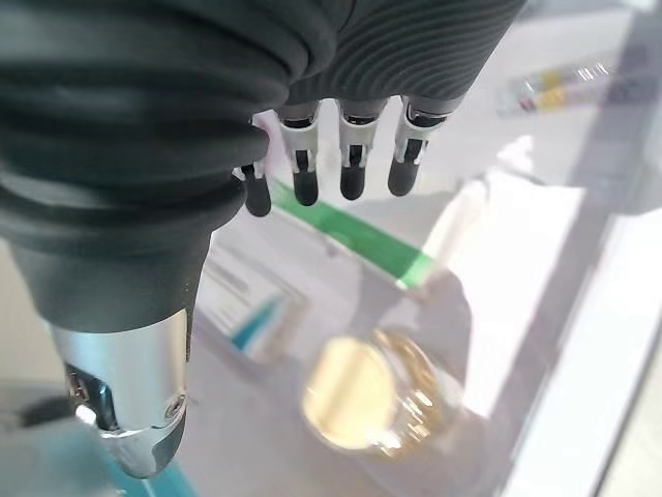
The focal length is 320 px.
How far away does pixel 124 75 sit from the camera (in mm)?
43

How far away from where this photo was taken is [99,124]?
0.046 meters

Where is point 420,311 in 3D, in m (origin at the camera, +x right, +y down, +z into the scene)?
(0.066, 0.042, 0.226)

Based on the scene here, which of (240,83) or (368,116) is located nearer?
(240,83)

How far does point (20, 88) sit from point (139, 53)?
1.5 centimetres

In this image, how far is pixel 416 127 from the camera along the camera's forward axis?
12.3 cm

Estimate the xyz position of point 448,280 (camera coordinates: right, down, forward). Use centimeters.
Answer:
(8.6, 2.0, 22.5)

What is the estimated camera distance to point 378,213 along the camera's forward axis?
272 mm

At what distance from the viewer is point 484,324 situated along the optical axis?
0.678 feet

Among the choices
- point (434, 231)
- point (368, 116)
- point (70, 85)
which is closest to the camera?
point (70, 85)

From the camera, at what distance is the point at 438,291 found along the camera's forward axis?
22.5cm

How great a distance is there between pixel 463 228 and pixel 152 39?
0.228 metres

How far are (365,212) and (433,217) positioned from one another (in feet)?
0.192

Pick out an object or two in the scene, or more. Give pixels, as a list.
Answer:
- jar (372, 399)

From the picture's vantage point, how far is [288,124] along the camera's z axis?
0.443 feet

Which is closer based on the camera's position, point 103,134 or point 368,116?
point 103,134

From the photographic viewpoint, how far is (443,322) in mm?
218

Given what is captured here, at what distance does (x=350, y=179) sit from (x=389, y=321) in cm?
11.8
